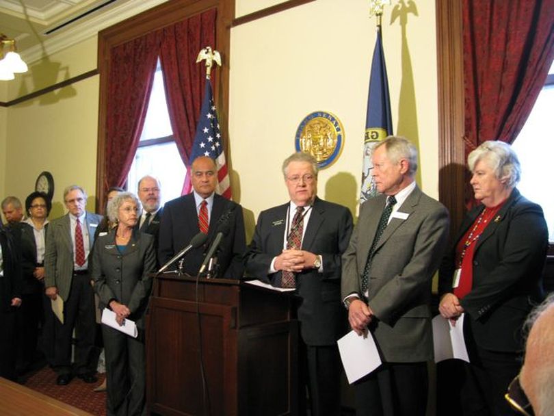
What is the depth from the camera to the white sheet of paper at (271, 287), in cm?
280.6
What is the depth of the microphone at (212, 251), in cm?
260.5
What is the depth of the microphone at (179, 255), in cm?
267.8
